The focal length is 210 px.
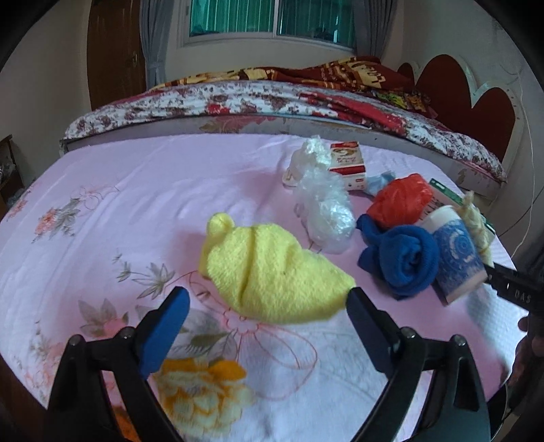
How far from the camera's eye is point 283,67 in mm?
1394

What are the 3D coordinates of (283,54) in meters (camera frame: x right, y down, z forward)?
(0.153, -1.535, 1.318)

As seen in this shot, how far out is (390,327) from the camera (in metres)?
0.069

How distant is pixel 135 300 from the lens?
14.1 cm

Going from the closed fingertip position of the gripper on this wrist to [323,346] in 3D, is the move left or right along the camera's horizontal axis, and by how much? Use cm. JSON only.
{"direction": "right", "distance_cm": 4.1}

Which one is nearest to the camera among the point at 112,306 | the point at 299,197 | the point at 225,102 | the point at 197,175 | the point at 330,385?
the point at 330,385

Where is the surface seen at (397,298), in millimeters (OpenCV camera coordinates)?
(118, 60, 154)

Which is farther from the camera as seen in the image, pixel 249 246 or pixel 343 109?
pixel 343 109

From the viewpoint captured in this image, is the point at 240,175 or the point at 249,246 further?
the point at 240,175

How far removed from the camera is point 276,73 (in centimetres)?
97.8

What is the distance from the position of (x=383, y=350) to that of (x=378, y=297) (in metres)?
0.104

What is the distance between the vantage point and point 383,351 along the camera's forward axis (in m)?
0.065

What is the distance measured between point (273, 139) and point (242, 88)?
18.6 centimetres

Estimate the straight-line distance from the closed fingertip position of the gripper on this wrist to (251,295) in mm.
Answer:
17

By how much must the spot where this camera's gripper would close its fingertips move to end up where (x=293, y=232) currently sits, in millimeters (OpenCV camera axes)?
(28, -34, 79)

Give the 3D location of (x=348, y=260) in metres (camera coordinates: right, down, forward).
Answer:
(0.078, 0.027, 0.186)

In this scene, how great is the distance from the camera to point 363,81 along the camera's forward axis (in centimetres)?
97.2

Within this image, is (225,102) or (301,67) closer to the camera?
(225,102)

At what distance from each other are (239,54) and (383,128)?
1619 mm

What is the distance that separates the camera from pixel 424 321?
134 millimetres

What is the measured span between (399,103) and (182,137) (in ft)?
4.314

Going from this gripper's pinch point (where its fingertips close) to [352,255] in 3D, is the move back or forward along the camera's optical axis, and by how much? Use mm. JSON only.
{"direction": "forward", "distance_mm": 60}

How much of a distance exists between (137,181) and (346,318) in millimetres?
320

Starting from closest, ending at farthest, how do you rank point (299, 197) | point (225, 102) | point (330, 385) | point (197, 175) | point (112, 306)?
point (330, 385) → point (112, 306) → point (299, 197) → point (197, 175) → point (225, 102)

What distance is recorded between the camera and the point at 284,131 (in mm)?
471

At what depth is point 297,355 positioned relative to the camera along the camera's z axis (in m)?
0.122
